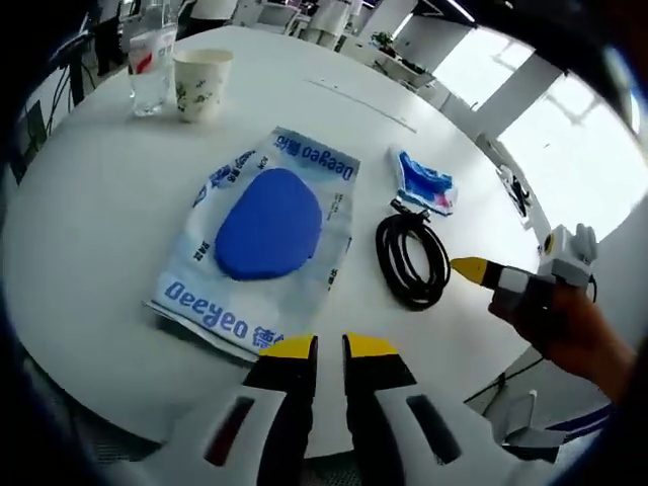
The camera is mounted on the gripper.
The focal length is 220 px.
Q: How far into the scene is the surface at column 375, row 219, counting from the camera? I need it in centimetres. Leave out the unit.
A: 23.3
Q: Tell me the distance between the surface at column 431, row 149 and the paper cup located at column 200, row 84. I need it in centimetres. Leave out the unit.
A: 50.4
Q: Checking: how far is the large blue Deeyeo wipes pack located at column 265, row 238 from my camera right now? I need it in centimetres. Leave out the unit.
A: 15.6
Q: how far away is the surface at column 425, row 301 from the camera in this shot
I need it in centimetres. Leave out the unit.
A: 20.9
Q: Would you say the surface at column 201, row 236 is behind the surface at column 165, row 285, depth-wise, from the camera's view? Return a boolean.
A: True
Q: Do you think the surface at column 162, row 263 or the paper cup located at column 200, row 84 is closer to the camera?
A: surface at column 162, row 263
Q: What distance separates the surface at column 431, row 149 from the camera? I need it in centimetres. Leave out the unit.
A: 45.8
